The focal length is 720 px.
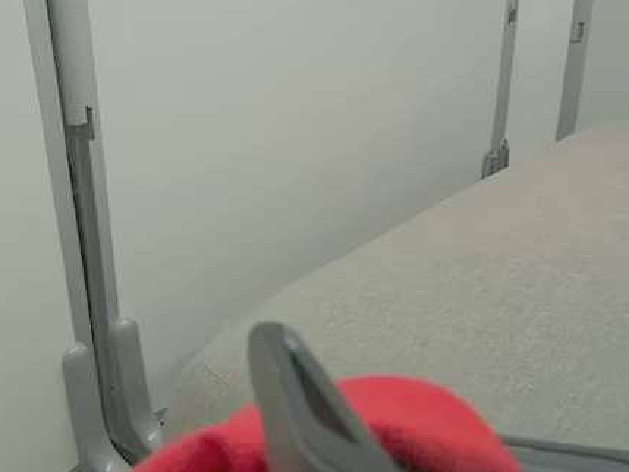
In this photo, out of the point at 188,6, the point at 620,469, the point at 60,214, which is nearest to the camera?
the point at 620,469

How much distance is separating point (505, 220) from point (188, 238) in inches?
14.37

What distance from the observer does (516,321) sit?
1.897 feet

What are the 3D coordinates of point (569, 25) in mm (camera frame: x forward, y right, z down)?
(1416, 434, -365)

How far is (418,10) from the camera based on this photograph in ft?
4.038

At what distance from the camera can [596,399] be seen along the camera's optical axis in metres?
0.489

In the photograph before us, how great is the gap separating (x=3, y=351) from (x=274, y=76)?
0.505 m

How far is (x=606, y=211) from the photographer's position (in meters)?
0.778

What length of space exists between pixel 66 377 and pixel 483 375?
47.3 cm

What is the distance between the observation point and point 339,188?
1162 mm

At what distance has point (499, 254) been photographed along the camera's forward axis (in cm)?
69.2

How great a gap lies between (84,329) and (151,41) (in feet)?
1.087

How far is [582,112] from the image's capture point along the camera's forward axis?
1.444 m

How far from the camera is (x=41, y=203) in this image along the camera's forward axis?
70.2 cm

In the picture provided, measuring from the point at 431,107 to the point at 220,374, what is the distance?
34.98 inches

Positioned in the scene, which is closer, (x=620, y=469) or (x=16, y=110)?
(x=620, y=469)

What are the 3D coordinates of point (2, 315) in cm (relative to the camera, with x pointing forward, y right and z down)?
(68.3, -31.5, 8.0)

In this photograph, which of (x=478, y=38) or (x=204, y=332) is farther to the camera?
(x=478, y=38)

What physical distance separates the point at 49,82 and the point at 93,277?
227 mm

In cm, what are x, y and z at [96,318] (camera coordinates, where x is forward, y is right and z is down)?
(82.0, -25.6, 9.8)

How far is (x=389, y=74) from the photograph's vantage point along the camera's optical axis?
3.941 ft

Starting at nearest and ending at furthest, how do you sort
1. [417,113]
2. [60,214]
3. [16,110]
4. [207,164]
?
[16,110] < [60,214] < [207,164] < [417,113]

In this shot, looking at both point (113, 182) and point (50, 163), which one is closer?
point (50, 163)
